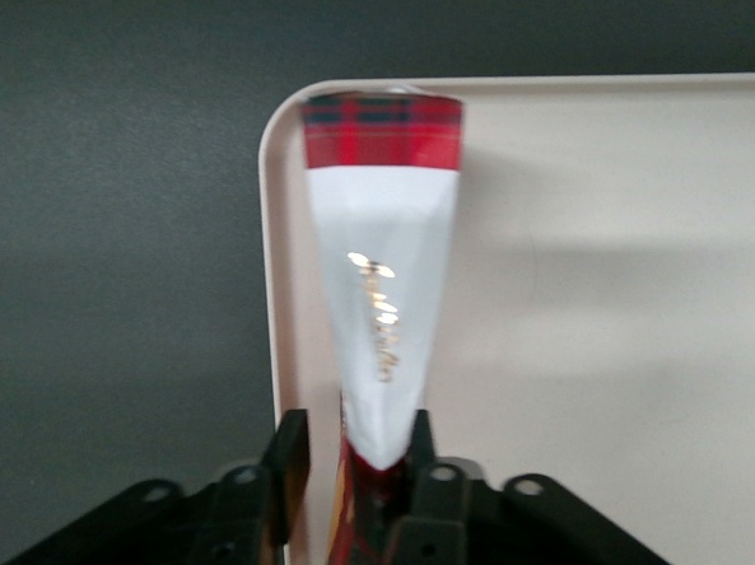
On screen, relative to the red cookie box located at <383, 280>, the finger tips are lower.
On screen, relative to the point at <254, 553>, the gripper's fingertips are higher.
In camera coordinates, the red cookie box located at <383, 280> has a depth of 0.14 metres.
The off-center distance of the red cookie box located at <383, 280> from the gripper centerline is 0.01 metres to the right.
